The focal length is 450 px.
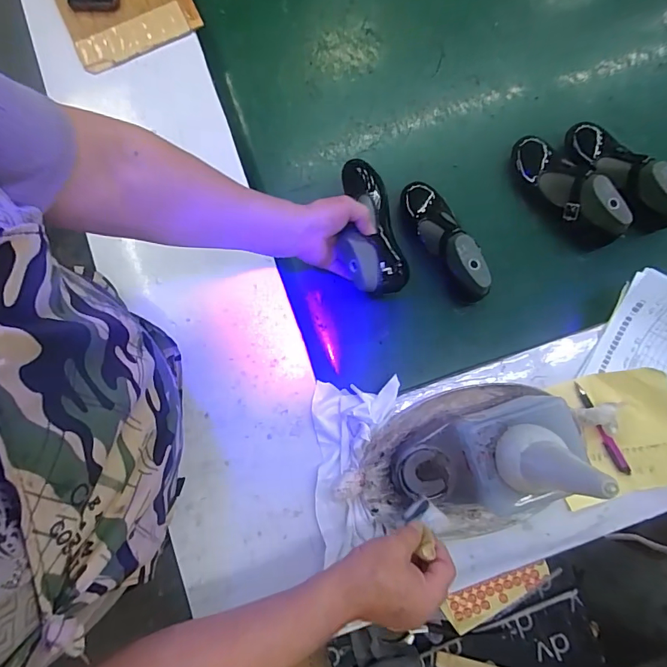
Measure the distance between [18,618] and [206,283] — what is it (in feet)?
1.559

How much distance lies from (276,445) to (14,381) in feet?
1.361

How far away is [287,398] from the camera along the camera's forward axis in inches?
23.89

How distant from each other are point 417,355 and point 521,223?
26.6 centimetres

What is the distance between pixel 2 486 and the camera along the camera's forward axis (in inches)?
8.20

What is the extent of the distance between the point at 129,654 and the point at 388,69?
0.835 metres

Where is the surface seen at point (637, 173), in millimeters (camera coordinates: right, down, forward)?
(428, -225, 628)

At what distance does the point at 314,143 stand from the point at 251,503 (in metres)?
0.564

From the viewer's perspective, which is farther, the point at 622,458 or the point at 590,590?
the point at 590,590

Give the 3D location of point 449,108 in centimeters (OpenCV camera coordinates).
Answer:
(18.8, -36.4, 72.0)

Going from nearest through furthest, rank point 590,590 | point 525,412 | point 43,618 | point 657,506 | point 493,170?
point 43,618 → point 525,412 → point 657,506 → point 493,170 → point 590,590

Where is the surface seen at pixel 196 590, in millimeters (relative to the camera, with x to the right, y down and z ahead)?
(-177, 330, 572)

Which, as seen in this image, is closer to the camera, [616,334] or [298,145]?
[616,334]

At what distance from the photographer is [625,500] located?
57.6 centimetres

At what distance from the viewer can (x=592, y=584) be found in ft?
4.609

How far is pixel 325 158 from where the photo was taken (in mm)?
729

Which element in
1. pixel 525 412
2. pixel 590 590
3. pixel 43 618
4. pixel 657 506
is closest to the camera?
pixel 43 618

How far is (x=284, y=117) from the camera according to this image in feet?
2.457

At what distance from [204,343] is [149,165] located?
0.296m

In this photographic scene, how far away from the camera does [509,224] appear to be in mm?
700

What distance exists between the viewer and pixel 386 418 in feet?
1.898

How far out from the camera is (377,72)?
2.433 feet

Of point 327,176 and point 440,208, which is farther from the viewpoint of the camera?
point 327,176
